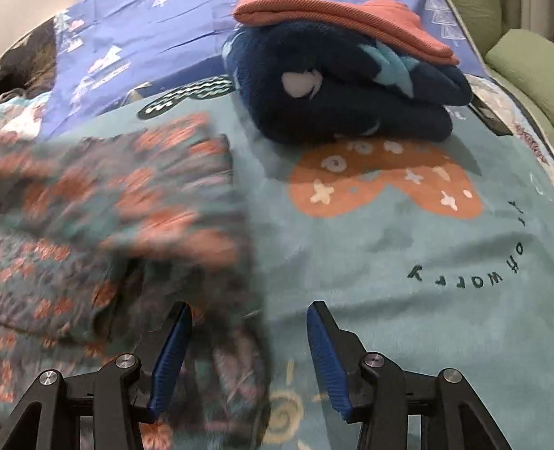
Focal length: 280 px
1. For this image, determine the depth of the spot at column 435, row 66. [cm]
17.1 cm
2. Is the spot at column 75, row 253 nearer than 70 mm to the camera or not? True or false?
False
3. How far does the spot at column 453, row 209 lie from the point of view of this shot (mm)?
164 mm
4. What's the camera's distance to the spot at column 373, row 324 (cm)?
12.3 cm
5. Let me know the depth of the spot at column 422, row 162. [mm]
197 mm
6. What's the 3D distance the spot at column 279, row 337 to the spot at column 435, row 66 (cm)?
22.9 cm
